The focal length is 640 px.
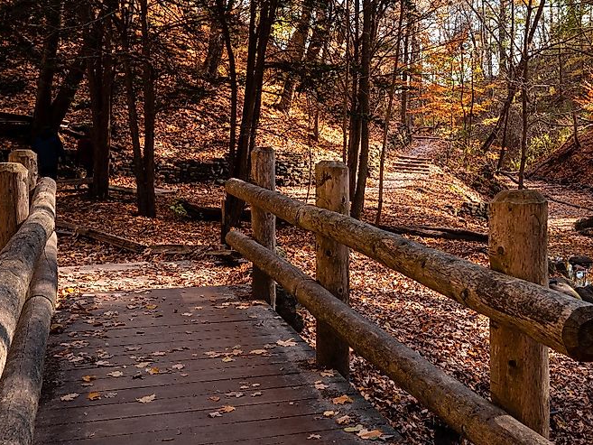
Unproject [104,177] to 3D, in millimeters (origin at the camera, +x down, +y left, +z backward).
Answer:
(-1061, 4521, -14962)

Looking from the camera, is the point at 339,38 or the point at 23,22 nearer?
the point at 23,22

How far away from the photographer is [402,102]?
136 feet

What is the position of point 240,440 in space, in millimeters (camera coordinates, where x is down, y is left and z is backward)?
(1231, 317, -3617)

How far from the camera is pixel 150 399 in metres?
4.16

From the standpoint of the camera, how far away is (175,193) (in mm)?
17698

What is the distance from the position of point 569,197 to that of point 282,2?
19525 millimetres

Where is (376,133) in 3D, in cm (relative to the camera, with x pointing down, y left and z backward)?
(-455, -409, -3272)

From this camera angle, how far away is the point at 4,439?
2.07 m

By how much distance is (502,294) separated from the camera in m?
2.72

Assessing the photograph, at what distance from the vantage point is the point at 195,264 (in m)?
9.45

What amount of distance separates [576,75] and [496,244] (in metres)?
36.0

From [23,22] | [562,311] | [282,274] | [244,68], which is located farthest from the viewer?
[244,68]

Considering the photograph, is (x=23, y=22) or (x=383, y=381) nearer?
(x=383, y=381)

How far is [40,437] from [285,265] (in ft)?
8.51

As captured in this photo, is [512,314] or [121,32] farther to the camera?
[121,32]

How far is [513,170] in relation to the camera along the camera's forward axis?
3592 centimetres

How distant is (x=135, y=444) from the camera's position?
11.6ft

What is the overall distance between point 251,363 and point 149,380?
2.61 ft

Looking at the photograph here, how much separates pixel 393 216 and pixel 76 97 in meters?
11.6

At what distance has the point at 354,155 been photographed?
15518mm

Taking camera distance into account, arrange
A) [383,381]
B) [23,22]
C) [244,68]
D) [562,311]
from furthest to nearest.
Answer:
[244,68] → [23,22] → [383,381] → [562,311]

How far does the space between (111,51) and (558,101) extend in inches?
1241
